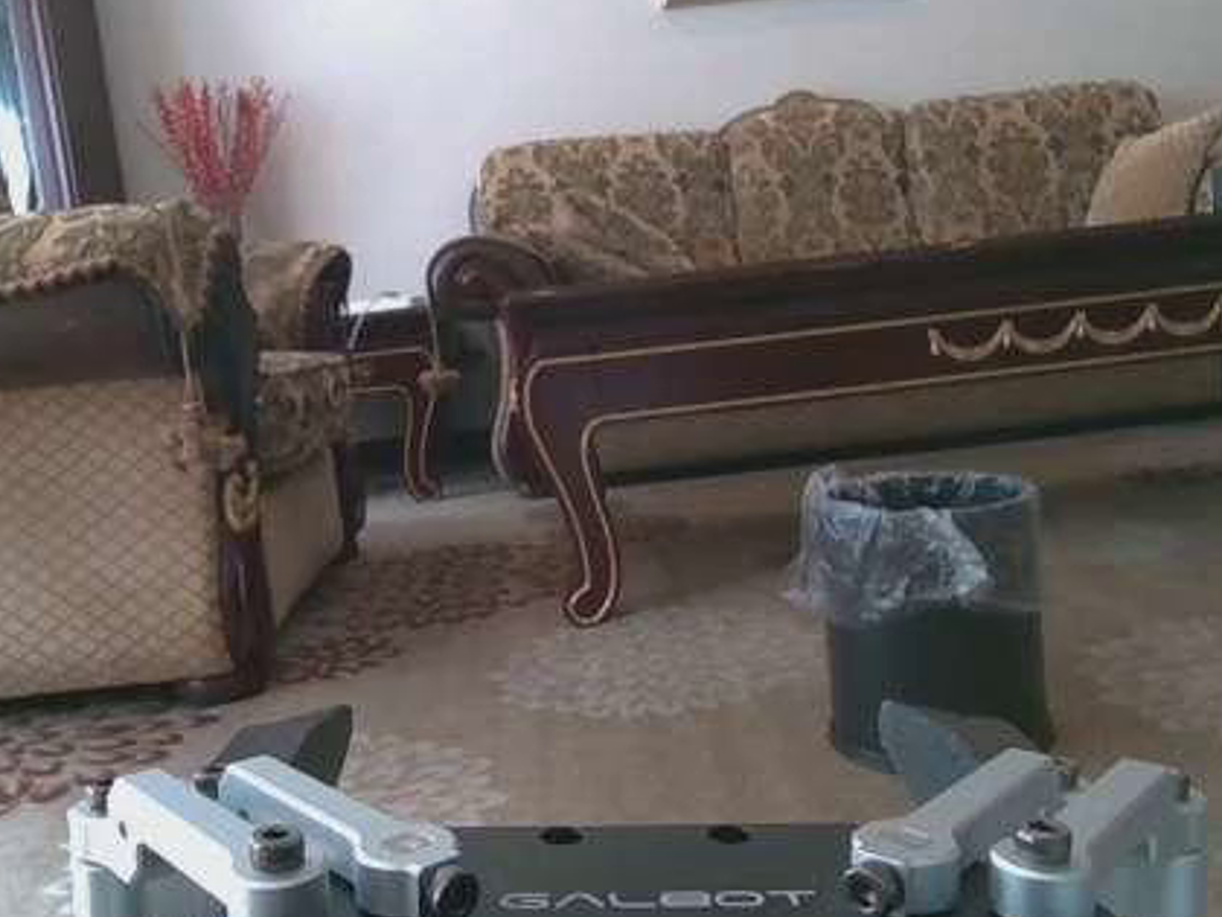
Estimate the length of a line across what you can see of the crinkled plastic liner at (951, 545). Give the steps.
Actual size ≈ 22.1 cm
Opposite edges: (801, 545), (1034, 545)
Size in the image = 1034 − 801 = 233 px
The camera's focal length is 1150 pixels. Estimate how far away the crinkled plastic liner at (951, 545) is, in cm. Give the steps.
Distance = focal length × actual size / size in the image = 1150 × 22.1 / 233 = 109.1 cm
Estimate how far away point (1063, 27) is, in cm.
362.5
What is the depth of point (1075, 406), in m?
2.844
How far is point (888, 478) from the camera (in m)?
1.268
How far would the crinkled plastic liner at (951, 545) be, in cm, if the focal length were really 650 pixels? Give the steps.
Distance = focal length × actual size / size in the image = 650 × 22.1 / 233 = 61.7 cm
